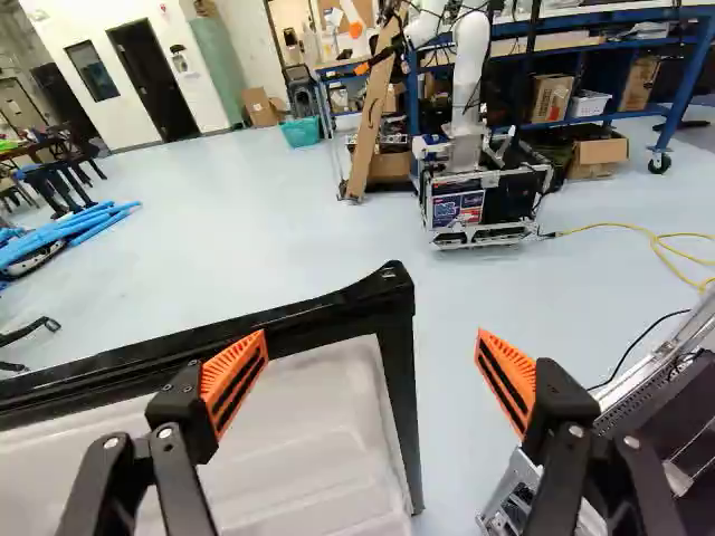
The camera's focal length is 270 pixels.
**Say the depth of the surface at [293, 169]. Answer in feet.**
10.2ft

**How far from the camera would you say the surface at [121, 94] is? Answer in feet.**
16.8ft

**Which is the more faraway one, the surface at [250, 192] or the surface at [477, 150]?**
The surface at [250, 192]

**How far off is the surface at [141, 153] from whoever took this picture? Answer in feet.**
17.4ft

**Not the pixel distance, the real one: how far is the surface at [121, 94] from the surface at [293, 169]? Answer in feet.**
16.8ft

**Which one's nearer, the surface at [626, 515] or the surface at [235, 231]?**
The surface at [626, 515]

